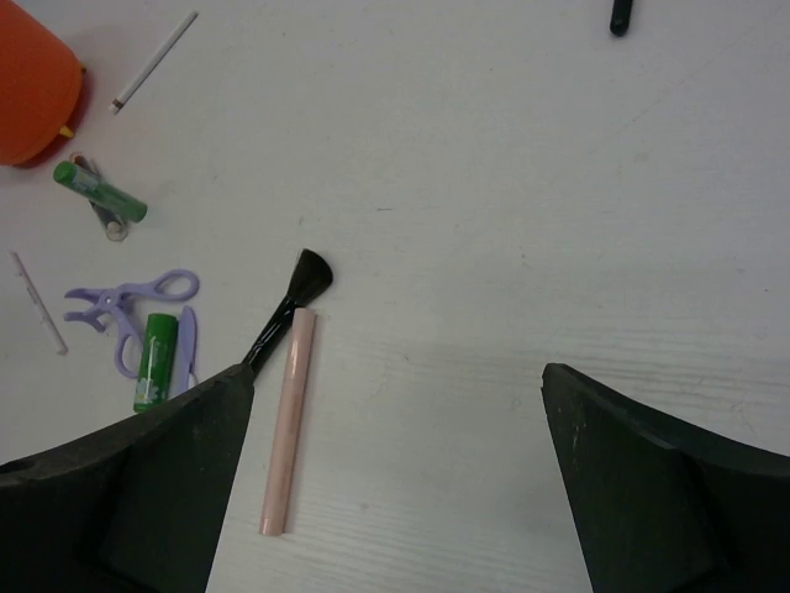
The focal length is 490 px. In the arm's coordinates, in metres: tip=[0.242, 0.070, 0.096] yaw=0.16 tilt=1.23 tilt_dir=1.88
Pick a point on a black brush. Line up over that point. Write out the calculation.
Black brush: pixel (311, 278)
Going straight down, the gripper lands at: (484, 417)
Offset right in the image ~ -0.100 m
Offset up in the image ~ 0.090 m
Image right, in the arm's axes = (cos(yaw), sin(yaw)) = (cos(0.16), sin(0.16)) = (0.987, 0.159)
Image up, in the arm's axes = (-sin(yaw), cos(yaw)) = (-0.159, 0.987)
Move = offset right * image right + offset up * image up = -0.100 * (0.987, 0.159) + 0.090 * (-0.159, 0.987) = (-0.113, 0.073) m
Target = tip + move = (0.242, 0.070) + (-0.113, 0.073) = (0.129, 0.143) m
Distance to move = sqrt((-0.113)**2 + 0.073**2) = 0.135 m
Lined up to begin with (within 0.02 m)? 0.135 >= 0.02, so no
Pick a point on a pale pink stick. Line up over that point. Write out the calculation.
Pale pink stick: pixel (291, 398)
Going straight down, the gripper lands at: (484, 417)
Offset right in the image ~ -0.110 m
Offset up in the image ~ 0.017 m
Image right, in the arm's axes = (cos(yaw), sin(yaw)) = (cos(0.16), sin(0.16)) = (0.987, 0.159)
Image up, in the arm's axes = (-sin(yaw), cos(yaw)) = (-0.159, 0.987)
Move = offset right * image right + offset up * image up = -0.110 * (0.987, 0.159) + 0.017 * (-0.159, 0.987) = (-0.111, -0.001) m
Target = tip + move = (0.242, 0.070) + (-0.111, -0.001) = (0.131, 0.069) m
Distance to move = sqrt((-0.111)**2 + (-0.001)**2) = 0.111 m
Lined up to begin with (within 0.02 m)? 0.111 >= 0.02, so no
